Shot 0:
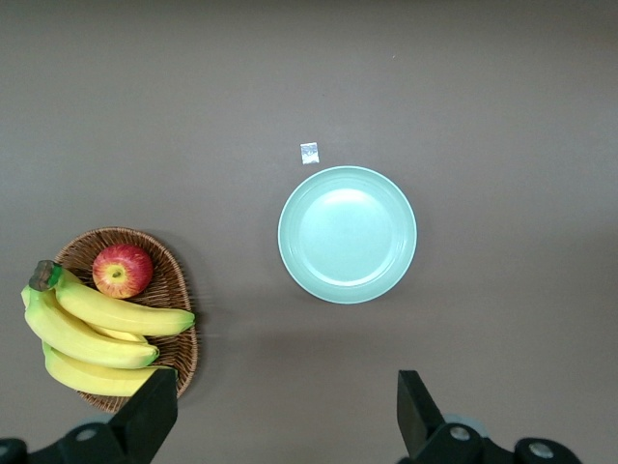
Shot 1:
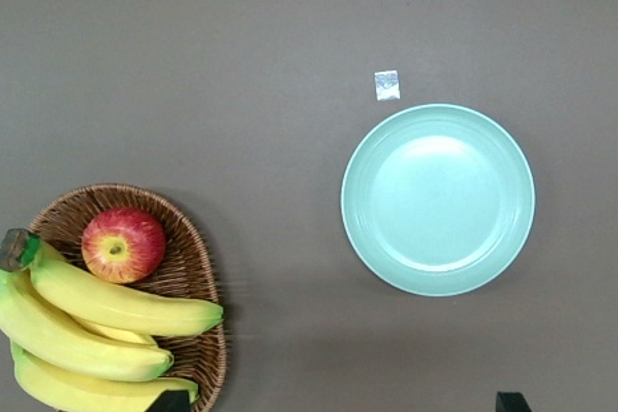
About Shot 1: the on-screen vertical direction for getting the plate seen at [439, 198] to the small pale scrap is up
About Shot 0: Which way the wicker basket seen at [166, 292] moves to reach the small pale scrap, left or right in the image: right.
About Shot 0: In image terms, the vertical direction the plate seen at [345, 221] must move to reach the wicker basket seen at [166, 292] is down.
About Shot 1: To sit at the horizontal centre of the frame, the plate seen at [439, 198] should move left.
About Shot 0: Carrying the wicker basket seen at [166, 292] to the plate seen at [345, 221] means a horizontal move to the right in the frame.
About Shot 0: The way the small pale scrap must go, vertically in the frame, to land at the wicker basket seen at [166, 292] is down.
